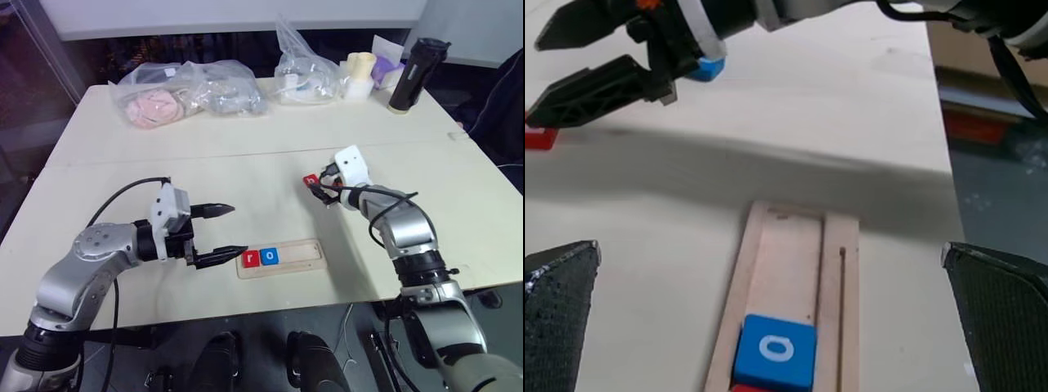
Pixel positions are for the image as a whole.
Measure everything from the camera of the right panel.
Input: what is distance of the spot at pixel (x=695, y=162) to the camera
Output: 12.6 in.
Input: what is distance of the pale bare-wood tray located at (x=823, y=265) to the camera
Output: 10.4 in.
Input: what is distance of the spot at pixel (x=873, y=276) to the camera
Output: 10.5 in.
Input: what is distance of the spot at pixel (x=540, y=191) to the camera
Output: 10.9 in.
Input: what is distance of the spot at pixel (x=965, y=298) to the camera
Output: 3.9 in.
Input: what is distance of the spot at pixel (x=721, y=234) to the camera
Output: 10.8 in.
